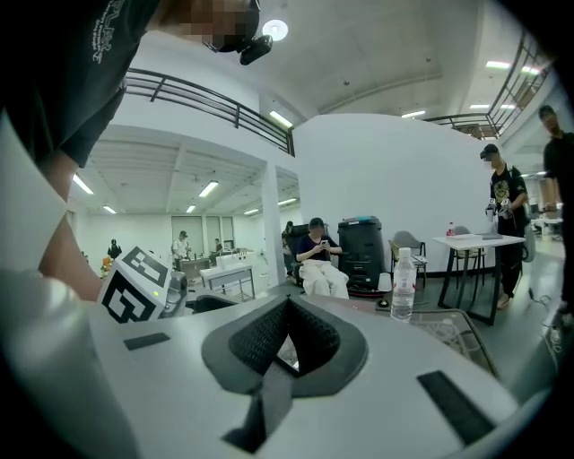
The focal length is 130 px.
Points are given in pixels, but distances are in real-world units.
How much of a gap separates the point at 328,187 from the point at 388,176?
3.757 feet

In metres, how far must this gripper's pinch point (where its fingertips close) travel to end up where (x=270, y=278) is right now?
2.520

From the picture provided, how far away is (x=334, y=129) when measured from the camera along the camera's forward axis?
2460mm

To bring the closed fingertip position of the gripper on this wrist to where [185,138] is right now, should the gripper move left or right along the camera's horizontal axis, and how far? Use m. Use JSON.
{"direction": "left", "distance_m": 1.431}

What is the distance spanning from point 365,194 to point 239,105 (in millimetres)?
3045

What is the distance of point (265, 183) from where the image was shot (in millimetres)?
2481

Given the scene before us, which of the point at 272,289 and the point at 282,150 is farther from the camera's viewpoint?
the point at 282,150

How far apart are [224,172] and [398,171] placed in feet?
12.001

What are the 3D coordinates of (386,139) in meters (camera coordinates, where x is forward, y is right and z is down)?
(1.870, 1.753, -1.599)

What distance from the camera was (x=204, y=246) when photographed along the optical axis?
17.102 feet

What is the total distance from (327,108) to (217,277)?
23.411ft

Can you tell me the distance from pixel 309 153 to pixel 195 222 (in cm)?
534.1

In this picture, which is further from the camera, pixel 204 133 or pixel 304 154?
pixel 304 154

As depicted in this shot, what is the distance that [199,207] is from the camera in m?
4.981

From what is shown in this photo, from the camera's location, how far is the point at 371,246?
1.542 meters

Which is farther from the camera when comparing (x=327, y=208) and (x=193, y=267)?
(x=193, y=267)

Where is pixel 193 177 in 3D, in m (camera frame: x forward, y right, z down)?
(2.880, -2.375, -1.285)

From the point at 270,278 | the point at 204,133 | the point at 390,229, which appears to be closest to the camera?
the point at 204,133

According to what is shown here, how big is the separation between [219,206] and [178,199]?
1.590 metres

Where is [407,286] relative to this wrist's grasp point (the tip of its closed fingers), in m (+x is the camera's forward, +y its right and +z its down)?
(0.173, 0.327, 0.103)

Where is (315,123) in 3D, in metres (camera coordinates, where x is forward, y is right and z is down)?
(2.726, 0.637, -2.496)

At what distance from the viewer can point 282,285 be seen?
7.663 feet

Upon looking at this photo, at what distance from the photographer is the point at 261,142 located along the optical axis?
7.576 feet

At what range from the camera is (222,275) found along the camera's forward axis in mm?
1690

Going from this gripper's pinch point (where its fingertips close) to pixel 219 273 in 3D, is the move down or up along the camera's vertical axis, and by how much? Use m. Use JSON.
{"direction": "down", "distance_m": 0.556}

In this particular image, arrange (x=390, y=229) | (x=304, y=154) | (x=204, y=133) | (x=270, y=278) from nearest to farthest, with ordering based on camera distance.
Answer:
1. (x=204, y=133)
2. (x=390, y=229)
3. (x=270, y=278)
4. (x=304, y=154)

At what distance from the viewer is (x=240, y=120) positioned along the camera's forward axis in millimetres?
2252
